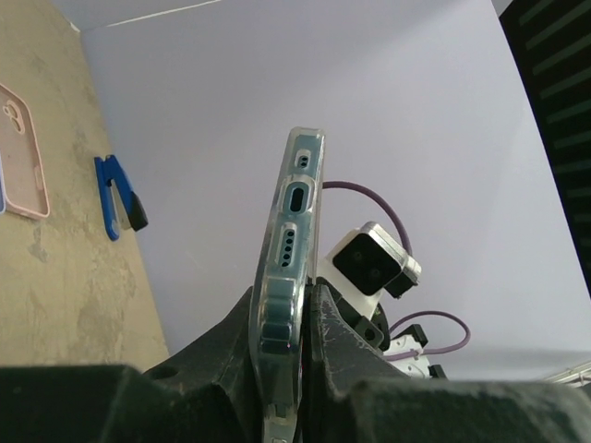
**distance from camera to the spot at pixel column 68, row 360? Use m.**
~0.438 metres.

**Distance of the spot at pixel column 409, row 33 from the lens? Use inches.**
~35.3 inches.

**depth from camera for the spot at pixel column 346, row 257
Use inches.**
~11.8 inches.

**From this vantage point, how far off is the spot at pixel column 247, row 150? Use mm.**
~854 millimetres.

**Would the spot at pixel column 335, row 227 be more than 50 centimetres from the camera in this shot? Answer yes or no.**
Yes.

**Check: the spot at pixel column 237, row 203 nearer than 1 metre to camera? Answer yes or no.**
Yes.

